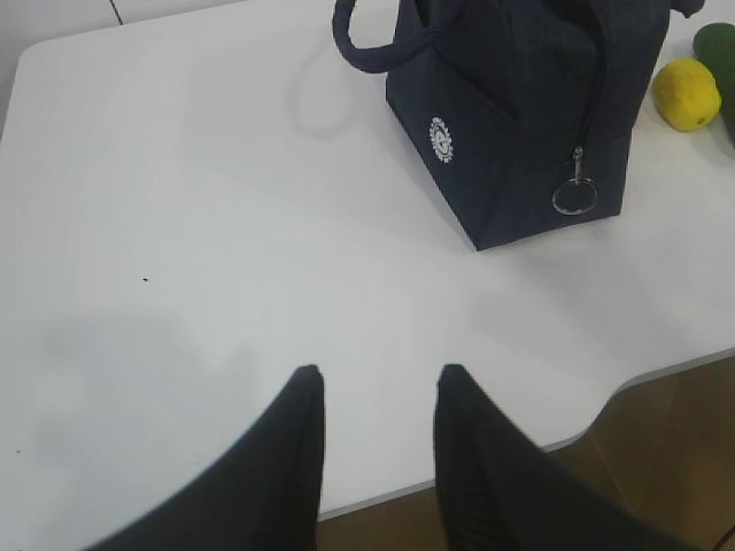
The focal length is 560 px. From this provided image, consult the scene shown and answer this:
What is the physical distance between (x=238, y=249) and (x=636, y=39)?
0.309 m

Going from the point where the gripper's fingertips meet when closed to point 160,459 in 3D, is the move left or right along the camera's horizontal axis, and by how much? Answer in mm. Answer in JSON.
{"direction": "left", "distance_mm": 130}

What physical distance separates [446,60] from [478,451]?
34.3 cm

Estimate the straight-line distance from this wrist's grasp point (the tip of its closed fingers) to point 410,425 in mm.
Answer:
251

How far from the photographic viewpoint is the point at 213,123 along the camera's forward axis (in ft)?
1.805

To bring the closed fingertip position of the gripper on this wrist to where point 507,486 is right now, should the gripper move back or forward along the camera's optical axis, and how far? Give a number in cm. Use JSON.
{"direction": "back", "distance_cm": 4.6}

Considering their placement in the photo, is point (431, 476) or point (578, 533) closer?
point (578, 533)

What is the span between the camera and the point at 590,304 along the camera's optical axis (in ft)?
1.329

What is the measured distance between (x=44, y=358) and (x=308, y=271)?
193 mm

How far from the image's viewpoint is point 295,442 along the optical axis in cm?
8.6

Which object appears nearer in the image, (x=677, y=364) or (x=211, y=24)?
(x=677, y=364)

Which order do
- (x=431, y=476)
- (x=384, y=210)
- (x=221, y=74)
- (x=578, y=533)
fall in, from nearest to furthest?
(x=578, y=533) → (x=431, y=476) → (x=384, y=210) → (x=221, y=74)

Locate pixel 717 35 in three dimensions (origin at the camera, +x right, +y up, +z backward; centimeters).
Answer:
(31.9, 20.2, -51.9)

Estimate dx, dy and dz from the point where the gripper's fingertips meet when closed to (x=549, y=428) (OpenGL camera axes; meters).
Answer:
(0.111, -0.075, -0.232)

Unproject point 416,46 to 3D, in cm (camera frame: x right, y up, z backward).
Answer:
(3.0, 12.9, -34.9)

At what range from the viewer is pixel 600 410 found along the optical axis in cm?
35.6

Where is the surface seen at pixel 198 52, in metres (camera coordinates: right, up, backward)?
(-0.186, 0.225, -0.625)

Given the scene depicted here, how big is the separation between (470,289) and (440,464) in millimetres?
316

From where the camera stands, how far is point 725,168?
478mm

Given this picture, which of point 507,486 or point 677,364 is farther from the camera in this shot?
point 677,364

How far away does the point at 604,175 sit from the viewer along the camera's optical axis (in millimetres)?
394

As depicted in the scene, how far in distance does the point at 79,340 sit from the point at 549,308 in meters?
0.335

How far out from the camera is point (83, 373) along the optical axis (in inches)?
15.30

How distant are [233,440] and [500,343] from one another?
187mm

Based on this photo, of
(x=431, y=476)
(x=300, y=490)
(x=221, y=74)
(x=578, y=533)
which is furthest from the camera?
(x=221, y=74)

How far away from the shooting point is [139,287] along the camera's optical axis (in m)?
0.432

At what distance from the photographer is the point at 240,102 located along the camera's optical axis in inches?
22.37
